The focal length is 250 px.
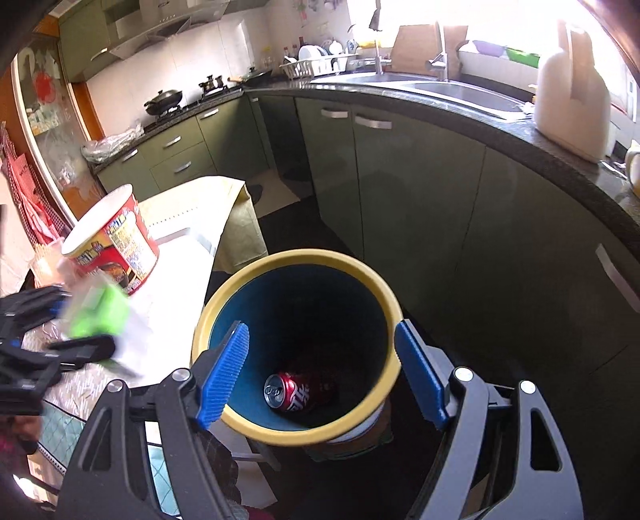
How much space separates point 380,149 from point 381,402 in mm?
550

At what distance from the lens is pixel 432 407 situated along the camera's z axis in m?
0.065

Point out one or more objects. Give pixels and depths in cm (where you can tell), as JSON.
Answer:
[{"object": "bottle", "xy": [100, 316]}, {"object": "sink", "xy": [460, 94], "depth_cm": 55.1}, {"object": "bin", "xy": [296, 256], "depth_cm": 30.9}, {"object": "red soda can", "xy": [298, 394], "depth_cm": 31.6}, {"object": "white jug", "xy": [572, 104]}]

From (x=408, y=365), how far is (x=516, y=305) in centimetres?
43.5

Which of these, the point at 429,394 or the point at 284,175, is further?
the point at 284,175

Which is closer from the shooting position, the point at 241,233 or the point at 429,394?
the point at 429,394

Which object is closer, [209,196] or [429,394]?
[429,394]

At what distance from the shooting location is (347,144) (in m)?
0.670

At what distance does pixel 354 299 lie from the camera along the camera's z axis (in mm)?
306

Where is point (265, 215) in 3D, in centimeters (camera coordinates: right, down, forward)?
(-33.7, -31.1, 153.9)

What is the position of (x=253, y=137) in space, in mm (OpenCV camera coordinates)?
(-469, -931, 1591)

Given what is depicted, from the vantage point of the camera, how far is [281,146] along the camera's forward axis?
4.163 ft

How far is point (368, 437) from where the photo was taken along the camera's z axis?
1.249 ft

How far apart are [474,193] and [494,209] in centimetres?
4.8

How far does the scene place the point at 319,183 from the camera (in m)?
1.055

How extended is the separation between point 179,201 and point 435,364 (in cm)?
46.8

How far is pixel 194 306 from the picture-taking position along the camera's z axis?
25.8 cm

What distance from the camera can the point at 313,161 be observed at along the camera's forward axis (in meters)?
0.980
